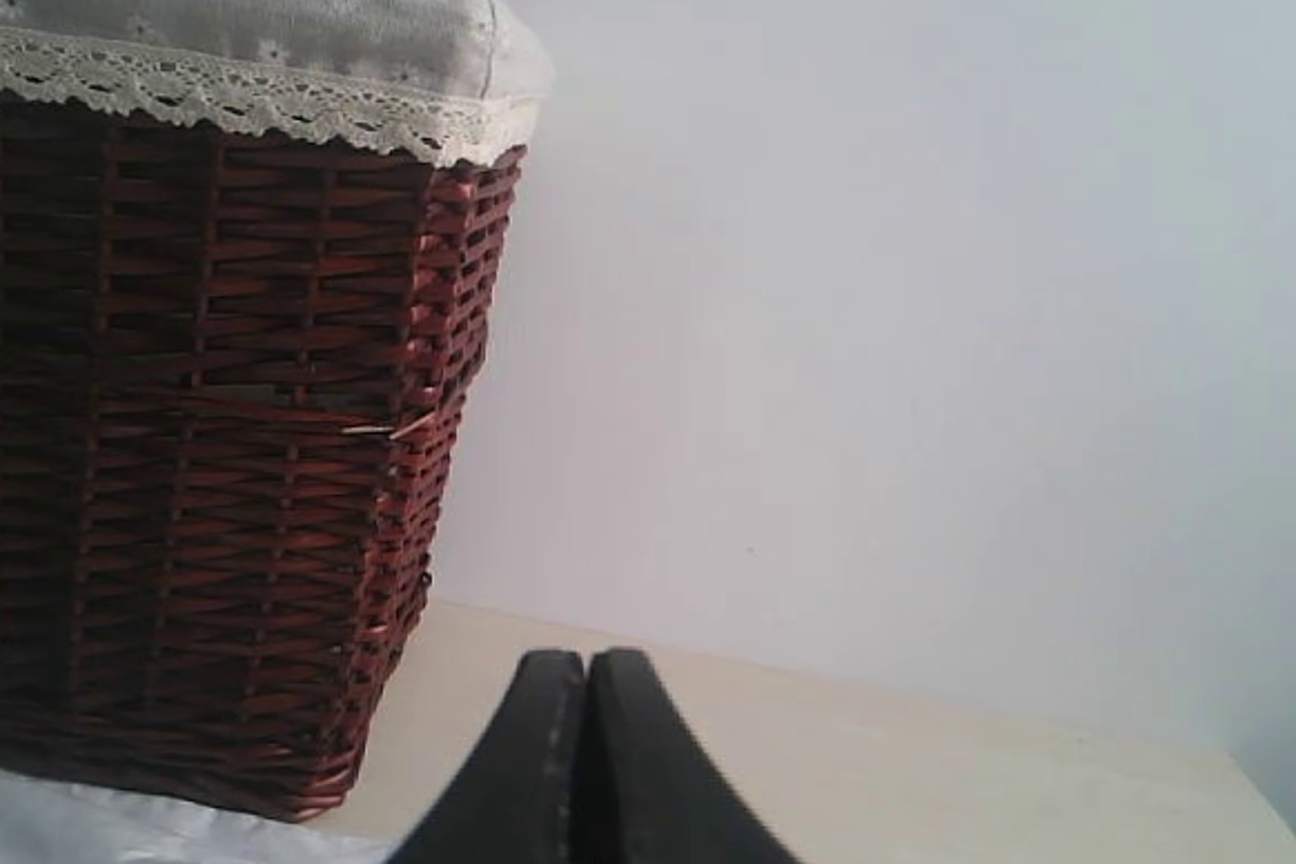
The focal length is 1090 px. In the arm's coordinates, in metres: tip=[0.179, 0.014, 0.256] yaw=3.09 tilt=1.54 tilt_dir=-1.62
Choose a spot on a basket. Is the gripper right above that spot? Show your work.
Basket: at (174, 355)
Spot straight below the gripper: below the image
Gap right in the image ≈ -0.146 m
Gap up in the image ≈ 0.318 m
Image right, in the arm's axes = (cos(yaw), sin(yaw)) = (cos(3.09), sin(3.09)) = (-0.999, 0.052)
Image up, in the arm's axes = (-sin(yaw), cos(yaw)) = (-0.052, -0.999)
Move = gap right × image right + gap up × image up = -0.146 × (-0.999, 0.052) + 0.318 × (-0.052, -0.999) = (0.129, -0.325) m
Target = tip + move = (0.179, 0.014) + (0.129, -0.325) = (0.308, -0.311) m
Length of the move = √(0.129² + (-0.325)²) = 0.350 m
Lined up (within 0.02 m)? 0.350 ≥ 0.02, so no
